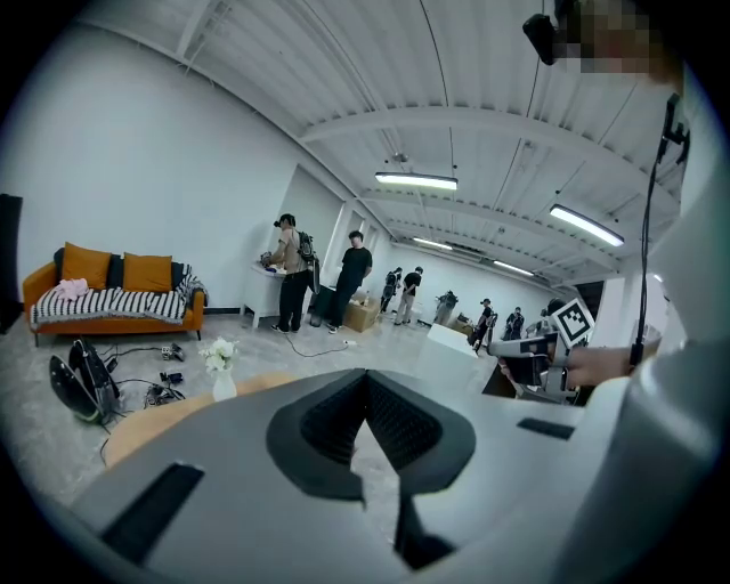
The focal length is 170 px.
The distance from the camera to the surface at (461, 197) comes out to 8.6 feet.
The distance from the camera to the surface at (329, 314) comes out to 10.9 feet.
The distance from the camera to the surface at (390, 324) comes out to 15.1 feet.
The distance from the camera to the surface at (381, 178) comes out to 7.5 feet.
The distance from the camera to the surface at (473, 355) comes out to 6.5 feet.
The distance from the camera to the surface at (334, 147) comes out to 7.5 feet.
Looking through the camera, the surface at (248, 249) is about 6.9 feet away.
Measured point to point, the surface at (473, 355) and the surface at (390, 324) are 8.9 feet apart.
